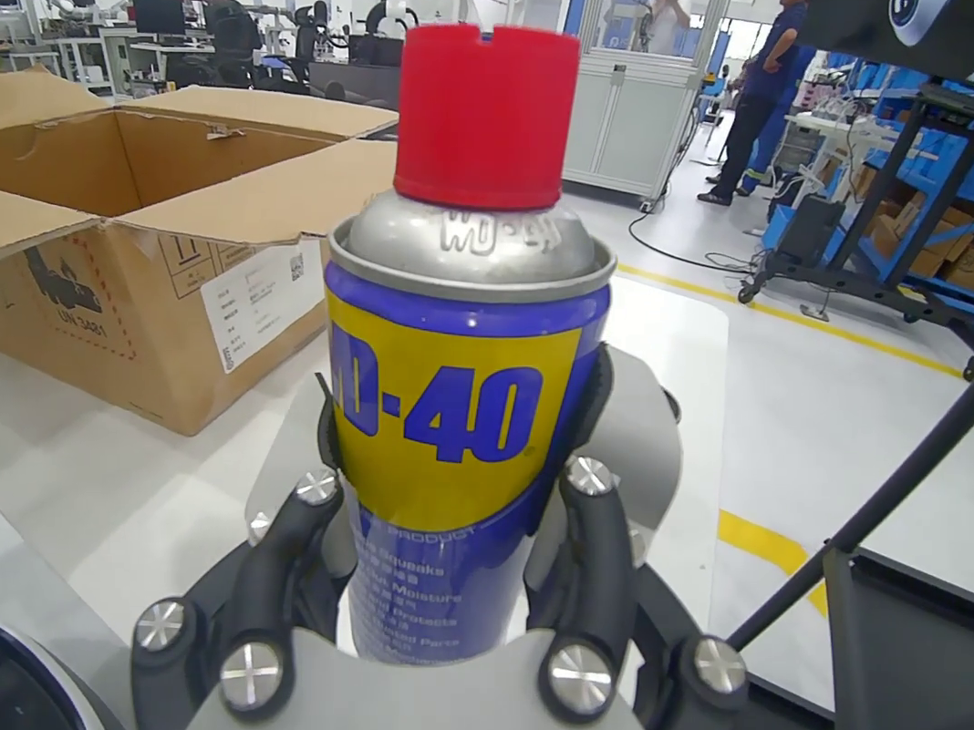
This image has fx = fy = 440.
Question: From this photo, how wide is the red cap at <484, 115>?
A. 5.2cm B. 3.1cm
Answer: B.

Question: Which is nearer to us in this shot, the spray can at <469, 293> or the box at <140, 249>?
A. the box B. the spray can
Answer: B.

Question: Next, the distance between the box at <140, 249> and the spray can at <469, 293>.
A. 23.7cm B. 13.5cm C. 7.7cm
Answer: A.

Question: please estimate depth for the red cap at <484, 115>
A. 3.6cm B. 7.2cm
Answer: B.

